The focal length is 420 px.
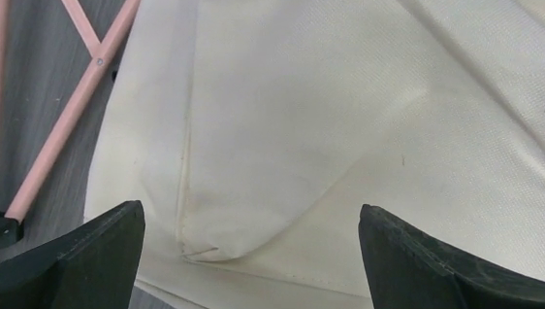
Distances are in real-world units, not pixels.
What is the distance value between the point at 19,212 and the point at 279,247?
9.24 inches

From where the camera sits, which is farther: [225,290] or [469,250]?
[225,290]

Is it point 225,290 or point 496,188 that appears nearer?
point 496,188

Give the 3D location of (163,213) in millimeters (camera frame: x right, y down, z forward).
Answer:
(-63, 34, 239)

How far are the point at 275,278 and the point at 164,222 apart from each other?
2.86 inches

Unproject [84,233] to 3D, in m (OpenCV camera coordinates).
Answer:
(-0.050, 0.021, 0.108)

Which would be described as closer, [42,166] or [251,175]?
[251,175]

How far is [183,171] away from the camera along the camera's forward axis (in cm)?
23.4

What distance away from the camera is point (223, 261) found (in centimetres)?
22.3

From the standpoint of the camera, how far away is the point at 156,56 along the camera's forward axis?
0.265m

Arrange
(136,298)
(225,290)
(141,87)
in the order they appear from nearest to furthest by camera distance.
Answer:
(225,290)
(141,87)
(136,298)

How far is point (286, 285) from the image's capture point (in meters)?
0.211

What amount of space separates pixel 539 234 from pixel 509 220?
0.043ft

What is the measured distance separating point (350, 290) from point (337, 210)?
38mm

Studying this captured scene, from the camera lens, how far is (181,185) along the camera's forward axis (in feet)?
0.766

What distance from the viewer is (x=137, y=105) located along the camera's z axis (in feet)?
0.876

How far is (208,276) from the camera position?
0.224m

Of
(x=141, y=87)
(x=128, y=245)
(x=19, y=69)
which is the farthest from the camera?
(x=19, y=69)

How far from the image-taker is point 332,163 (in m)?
0.207

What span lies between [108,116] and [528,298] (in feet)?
0.873

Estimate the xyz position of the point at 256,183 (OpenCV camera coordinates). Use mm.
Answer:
(-8, 15, 218)

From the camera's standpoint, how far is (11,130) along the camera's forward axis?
0.372m

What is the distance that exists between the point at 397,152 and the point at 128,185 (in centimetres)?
16.4
